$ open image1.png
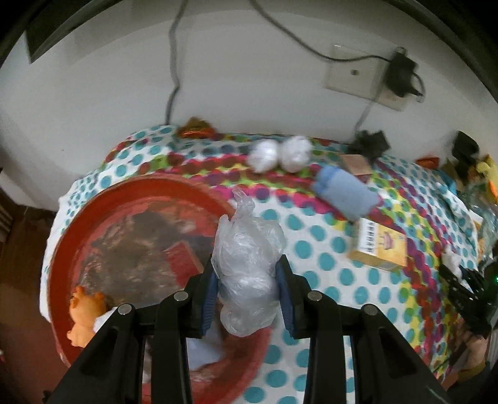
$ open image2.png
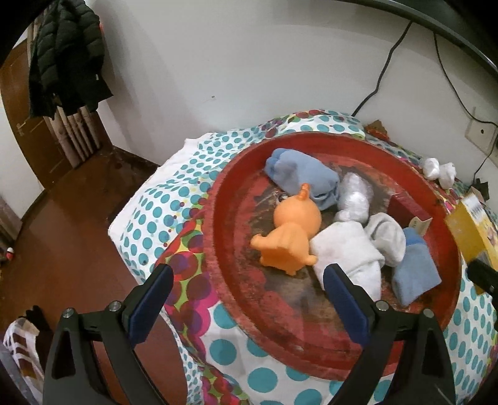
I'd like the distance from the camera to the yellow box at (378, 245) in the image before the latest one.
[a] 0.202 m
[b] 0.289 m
[a] 0.202 m
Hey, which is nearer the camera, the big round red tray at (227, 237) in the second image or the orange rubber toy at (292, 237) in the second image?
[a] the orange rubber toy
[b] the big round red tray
[a] the orange rubber toy
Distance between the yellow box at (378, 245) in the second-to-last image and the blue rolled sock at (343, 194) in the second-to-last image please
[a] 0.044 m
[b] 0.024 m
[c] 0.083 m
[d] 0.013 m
[c] 0.083 m
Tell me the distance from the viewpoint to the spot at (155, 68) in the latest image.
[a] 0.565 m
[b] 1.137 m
[a] 0.565 m
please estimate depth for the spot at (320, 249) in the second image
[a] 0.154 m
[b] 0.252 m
[a] 0.154 m
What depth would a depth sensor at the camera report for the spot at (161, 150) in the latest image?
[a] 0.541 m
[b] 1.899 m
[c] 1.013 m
[c] 1.013 m
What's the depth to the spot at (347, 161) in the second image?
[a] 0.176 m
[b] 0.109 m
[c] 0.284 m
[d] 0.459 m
[c] 0.284 m
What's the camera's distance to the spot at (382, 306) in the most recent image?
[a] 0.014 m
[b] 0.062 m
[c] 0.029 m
[b] 0.062 m
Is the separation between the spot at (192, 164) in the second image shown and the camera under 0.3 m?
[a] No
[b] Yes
[a] No
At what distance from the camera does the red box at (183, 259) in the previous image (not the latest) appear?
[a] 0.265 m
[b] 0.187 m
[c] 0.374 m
[b] 0.187 m
